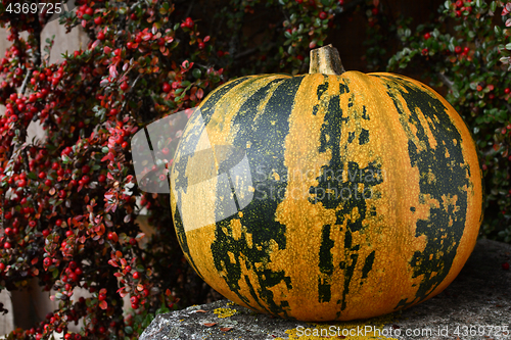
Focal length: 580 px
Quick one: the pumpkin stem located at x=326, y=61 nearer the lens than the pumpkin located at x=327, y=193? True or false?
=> false
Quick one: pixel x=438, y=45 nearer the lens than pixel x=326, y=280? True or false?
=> false
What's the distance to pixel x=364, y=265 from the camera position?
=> ~18.0 inches
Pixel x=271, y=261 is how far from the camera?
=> ~18.3 inches
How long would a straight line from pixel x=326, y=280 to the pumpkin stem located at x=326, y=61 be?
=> ~7.8 inches
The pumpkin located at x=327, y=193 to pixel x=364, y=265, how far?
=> ~2.6 inches
